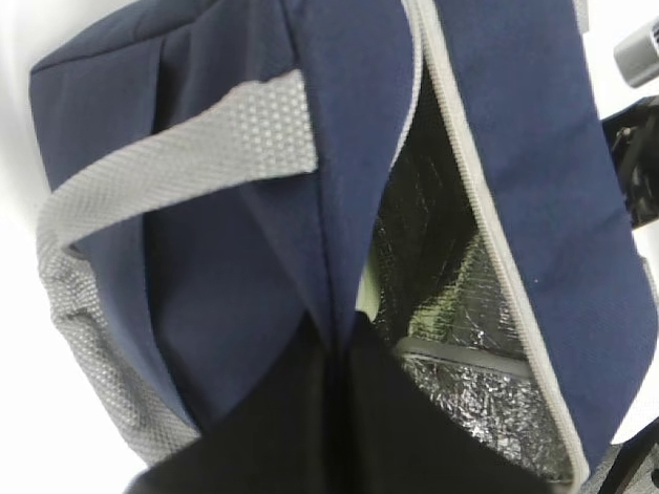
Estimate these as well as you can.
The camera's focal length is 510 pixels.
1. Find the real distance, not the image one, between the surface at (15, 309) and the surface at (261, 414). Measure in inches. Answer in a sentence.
distance from the surface at (15, 309) to the surface at (261, 414) is roughly 10.4 inches
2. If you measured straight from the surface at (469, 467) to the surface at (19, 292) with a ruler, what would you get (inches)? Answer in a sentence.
A straight line from the surface at (469, 467) to the surface at (19, 292) would be 11.3 inches long.
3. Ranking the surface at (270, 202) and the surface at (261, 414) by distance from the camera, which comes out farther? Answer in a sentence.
Of the surface at (270, 202) and the surface at (261, 414), the one with the larger depth is the surface at (270, 202).
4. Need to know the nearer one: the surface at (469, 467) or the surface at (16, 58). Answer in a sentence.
In the depth comparison of the surface at (469, 467) and the surface at (16, 58), the closer one is the surface at (469, 467).
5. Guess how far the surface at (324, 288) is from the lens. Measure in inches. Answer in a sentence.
The surface at (324, 288) sits 4.2 inches from the camera.
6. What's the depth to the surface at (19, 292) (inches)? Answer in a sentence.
The depth of the surface at (19, 292) is 11.2 inches.
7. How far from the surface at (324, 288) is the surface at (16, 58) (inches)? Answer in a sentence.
The direct distance between the surface at (16, 58) and the surface at (324, 288) works out to 10.4 inches.
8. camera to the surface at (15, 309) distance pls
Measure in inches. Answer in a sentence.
Looking through the camera, the surface at (15, 309) is about 11.1 inches away.
